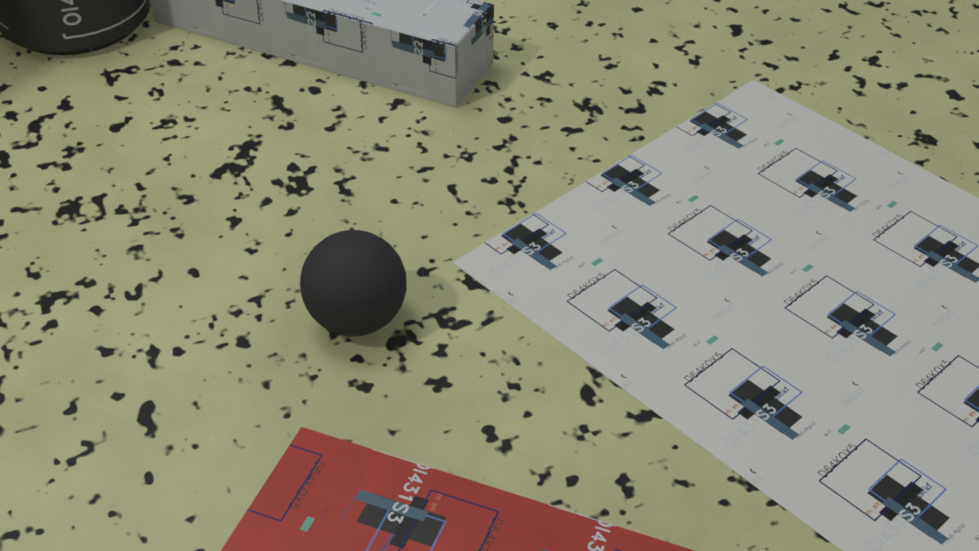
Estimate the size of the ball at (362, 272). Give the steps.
True size ≈ 4.1 cm
Opposite edges: (315, 320), (390, 245)
Apparent size = √((390 − 315)² + (320 − 245)²) = 106 px
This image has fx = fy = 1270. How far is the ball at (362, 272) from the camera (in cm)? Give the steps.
Distance from the camera = focal length × true size ÷ apparent size = 1270 × 4.1 ÷ 106 = 49.1 cm
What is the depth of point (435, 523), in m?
0.427
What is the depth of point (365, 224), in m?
0.572
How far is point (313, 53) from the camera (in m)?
0.658
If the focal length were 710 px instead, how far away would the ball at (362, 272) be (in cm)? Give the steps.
Distance from the camera = focal length × true size ÷ apparent size = 710 × 4.1 ÷ 106 = 27.5 cm
